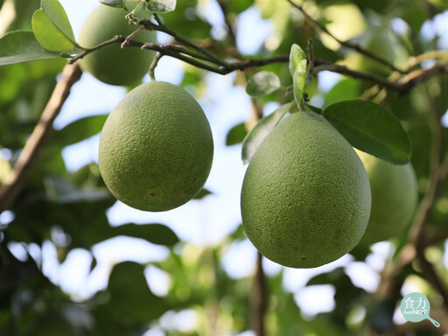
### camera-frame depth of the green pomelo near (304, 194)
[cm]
I'd say 67.9 cm.

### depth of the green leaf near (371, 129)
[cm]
I'd say 80.5 cm.

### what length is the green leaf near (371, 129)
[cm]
I'd say 9.8 cm.

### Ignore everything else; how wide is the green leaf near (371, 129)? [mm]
50 mm or so.

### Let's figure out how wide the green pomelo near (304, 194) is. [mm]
My estimate is 114 mm.

